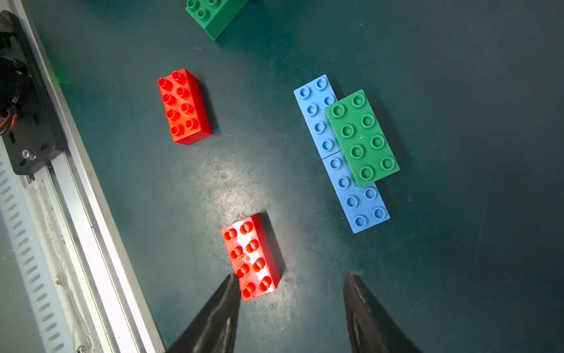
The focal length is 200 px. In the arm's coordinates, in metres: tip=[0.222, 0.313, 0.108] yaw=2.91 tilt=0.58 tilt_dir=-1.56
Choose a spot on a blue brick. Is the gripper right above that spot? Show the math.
Blue brick: at (314, 94)
Where the gripper would land: (300, 241)
Error right in the image ~ 0.014 m
Error up in the image ~ 0.125 m
Image right, in the arm's axes = (cos(yaw), sin(yaw)) = (cos(2.91), sin(2.91)) = (-0.973, 0.230)
Image up, in the arm's axes = (-sin(yaw), cos(yaw)) = (-0.230, -0.973)
Move = error right * image right + error up * image up = 0.014 * (-0.973, 0.230) + 0.125 * (-0.230, -0.973) = (-0.042, -0.118) m
Goal = tip + move = (0.222, 0.313) + (-0.042, -0.118) = (0.180, 0.195) m
Length of the move = sqrt((-0.042)**2 + (-0.118)**2) = 0.125 m
Lined up (within 0.02 m)? 0.125 >= 0.02, so no
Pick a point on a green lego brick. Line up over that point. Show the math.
Green lego brick: at (357, 131)
Where the gripper would land: (300, 241)
Error right in the image ~ 0.047 m
Error up in the image ~ 0.088 m
Image right, in the arm's axes = (cos(yaw), sin(yaw)) = (cos(2.91), sin(2.91)) = (-0.973, 0.230)
Image up, in the arm's axes = (-sin(yaw), cos(yaw)) = (-0.230, -0.973)
Move = error right * image right + error up * image up = 0.047 * (-0.973, 0.230) + 0.088 * (-0.230, -0.973) = (-0.066, -0.075) m
Goal = tip + move = (0.222, 0.313) + (-0.066, -0.075) = (0.156, 0.238) m
Length of the move = sqrt((-0.066)**2 + (-0.075)**2) = 0.100 m
Lined up before the move (within 0.02 m)? 0.100 >= 0.02, so no
